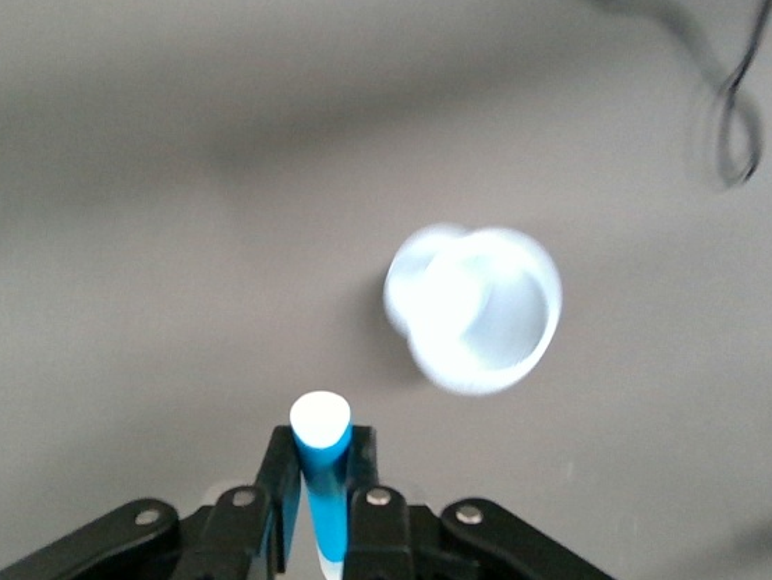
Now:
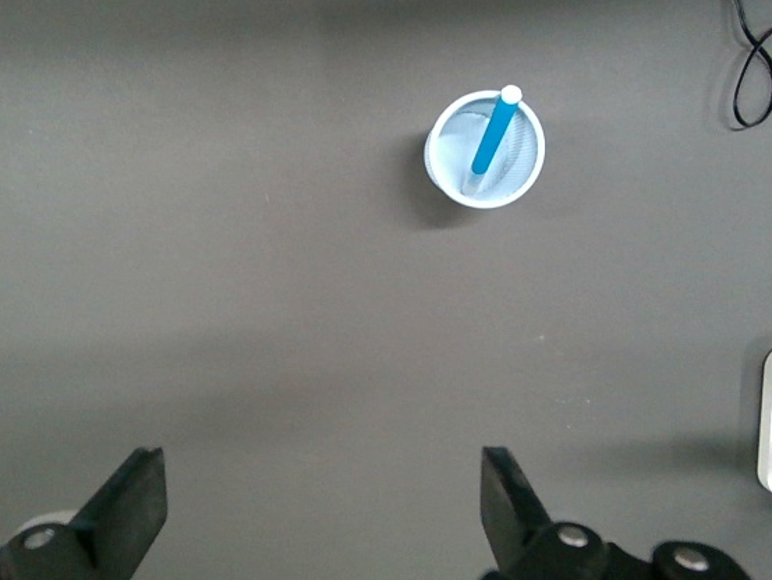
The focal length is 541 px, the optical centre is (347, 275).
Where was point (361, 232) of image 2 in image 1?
hidden
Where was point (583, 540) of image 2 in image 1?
on the gripper
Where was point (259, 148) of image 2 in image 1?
[177, 337]
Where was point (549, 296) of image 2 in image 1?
[569, 420]
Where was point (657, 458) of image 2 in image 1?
[720, 561]
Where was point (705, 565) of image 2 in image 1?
on the gripper
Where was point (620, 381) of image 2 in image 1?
[664, 490]
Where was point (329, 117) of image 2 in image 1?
[260, 278]
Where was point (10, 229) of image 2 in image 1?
out of view
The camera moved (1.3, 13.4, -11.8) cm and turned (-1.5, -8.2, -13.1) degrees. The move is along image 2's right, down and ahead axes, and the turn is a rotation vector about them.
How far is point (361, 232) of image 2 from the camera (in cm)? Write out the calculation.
Same point in image 1: hidden, so can't triangulate
Estimated depth ≈ 53.2 cm
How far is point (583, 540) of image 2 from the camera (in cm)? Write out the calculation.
Same point in image 1: it moves with the camera, so can't triangulate
Estimated depth ≈ 10.2 cm
